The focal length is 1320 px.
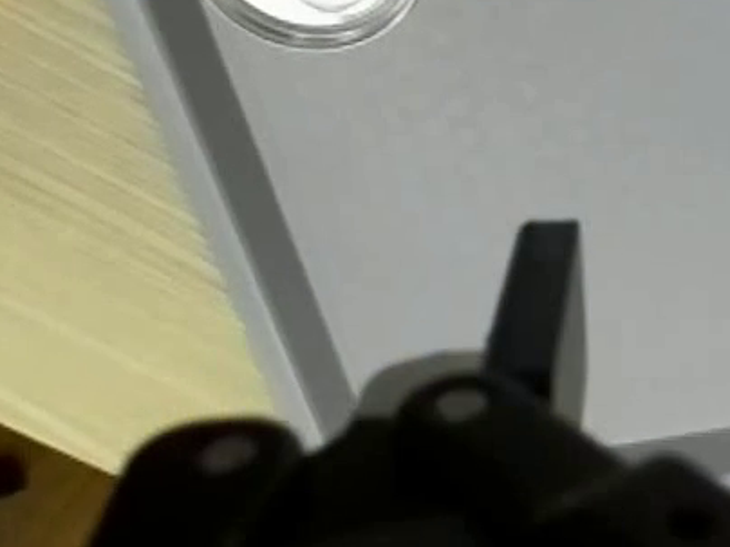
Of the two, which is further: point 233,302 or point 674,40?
point 233,302

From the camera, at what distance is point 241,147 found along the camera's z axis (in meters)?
0.447

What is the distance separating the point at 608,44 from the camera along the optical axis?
0.404 metres

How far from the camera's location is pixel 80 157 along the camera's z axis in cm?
46.7

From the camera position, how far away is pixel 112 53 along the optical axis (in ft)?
1.453

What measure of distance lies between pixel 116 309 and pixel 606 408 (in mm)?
176

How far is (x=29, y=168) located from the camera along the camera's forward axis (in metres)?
0.474

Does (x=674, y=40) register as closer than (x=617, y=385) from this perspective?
Yes

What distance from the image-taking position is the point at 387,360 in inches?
19.34

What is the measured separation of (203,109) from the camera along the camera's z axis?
17.11 inches

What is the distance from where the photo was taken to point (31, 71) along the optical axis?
0.453 metres

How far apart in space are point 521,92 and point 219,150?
0.097 meters

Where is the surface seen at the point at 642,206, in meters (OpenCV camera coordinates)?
(0.091, -0.021, 0.435)

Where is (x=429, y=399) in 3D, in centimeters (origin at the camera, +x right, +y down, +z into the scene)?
(0.6, 1.1, 11.7)

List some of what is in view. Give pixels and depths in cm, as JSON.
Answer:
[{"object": "desk", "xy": [28, 148], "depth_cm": 47.0}]

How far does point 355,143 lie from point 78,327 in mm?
129

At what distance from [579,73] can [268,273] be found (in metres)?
0.127
